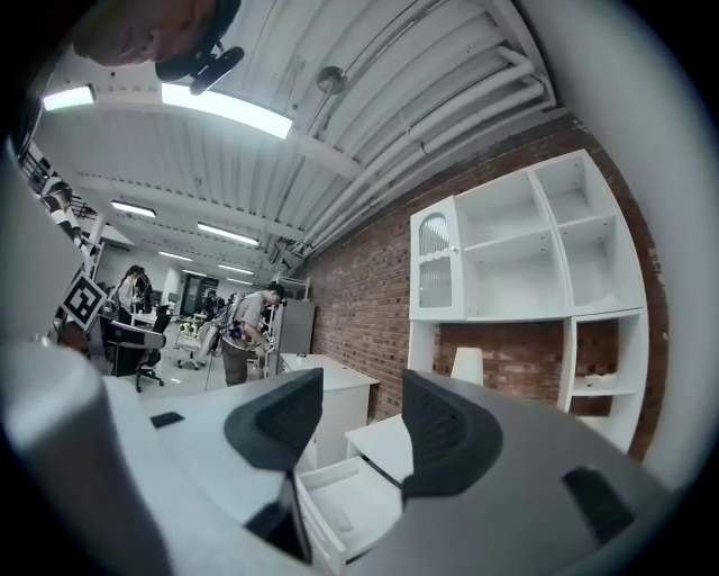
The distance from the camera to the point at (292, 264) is 3.9 m.
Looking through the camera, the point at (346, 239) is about 2.5 m away.
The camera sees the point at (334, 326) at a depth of 2.2 m.
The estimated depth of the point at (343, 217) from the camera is 2.1 m.
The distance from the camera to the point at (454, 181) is 1.1 m.
